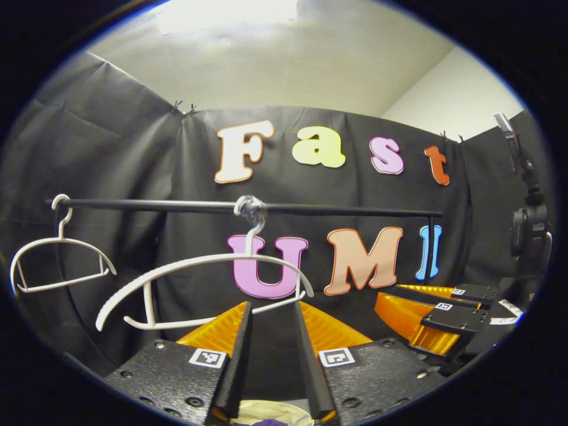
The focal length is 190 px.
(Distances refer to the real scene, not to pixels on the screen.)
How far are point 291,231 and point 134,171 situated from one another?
65.8 centimetres

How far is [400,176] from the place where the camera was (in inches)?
30.77

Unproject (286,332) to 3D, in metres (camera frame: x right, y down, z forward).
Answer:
(0.015, 0.517, 0.591)

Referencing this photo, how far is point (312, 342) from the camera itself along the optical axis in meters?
0.08

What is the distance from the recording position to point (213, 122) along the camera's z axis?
842 mm

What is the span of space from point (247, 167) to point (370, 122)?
29.46 inches

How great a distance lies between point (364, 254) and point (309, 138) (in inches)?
23.97

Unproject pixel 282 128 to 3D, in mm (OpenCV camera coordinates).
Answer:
(-2, -453, 815)

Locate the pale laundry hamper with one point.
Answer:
(262, 408)

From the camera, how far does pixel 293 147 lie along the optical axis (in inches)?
30.87

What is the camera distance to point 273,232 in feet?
2.23

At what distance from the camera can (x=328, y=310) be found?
0.61 metres

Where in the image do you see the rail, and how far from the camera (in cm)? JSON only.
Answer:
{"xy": [219, 207], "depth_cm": 24.1}

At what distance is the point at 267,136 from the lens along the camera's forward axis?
31.30 inches

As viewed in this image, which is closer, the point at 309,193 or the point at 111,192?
the point at 111,192

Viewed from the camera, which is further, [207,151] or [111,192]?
[207,151]

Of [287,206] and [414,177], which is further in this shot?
[414,177]

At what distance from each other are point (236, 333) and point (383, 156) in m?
0.96

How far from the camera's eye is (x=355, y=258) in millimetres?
630
